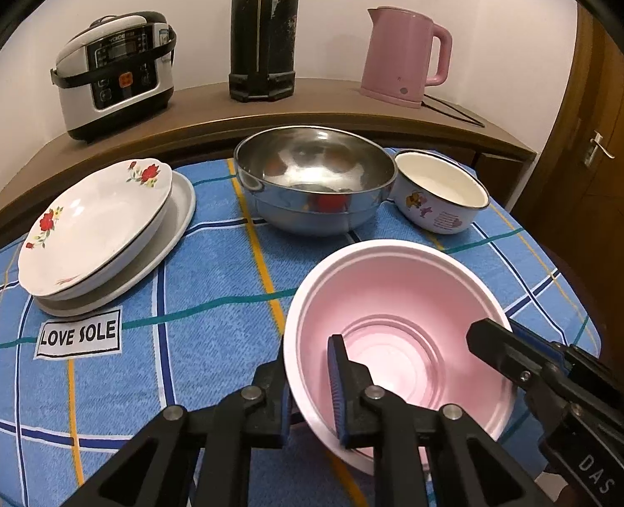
Q: How far off is the surface at [239, 319] from the round pink plastic bowl at [394, 323], in metres? Just the number.
A: 0.096
Q: How much farther into the scene does the surface at [128, 184] lie than the surface at [239, 319], in metres? Just the number.
A: 0.061
Q: What's the distance to the round pink plastic bowl at [394, 323] from the camera position, in metres? Just the number.
A: 0.147
Q: How far away from the viewer does the surface at [362, 192] sit, in metres? Just the number.
A: 0.155
Q: Can you tell if the surface at [346, 85] is closer to the camera than the surface at [395, 259]? (Y/N)
A: N
Q: What's the distance to the surface at [489, 427] from the camera position, in metres? Just the number.
A: 0.073
